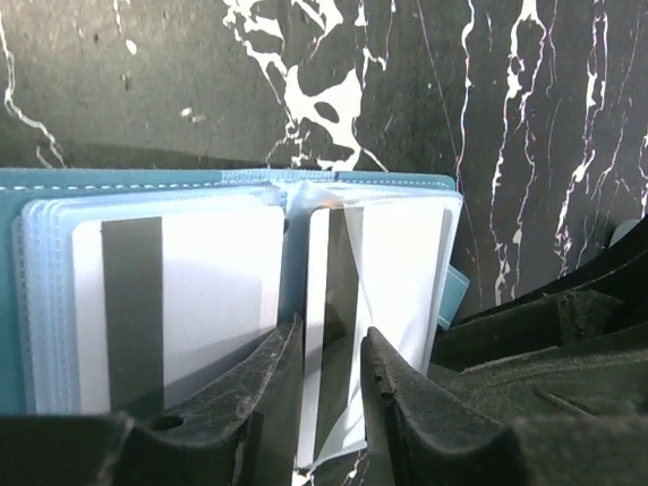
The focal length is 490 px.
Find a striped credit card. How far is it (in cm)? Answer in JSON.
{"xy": [180, 271], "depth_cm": 10.8}
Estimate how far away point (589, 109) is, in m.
0.238
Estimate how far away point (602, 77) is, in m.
0.236
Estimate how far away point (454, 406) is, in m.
0.086
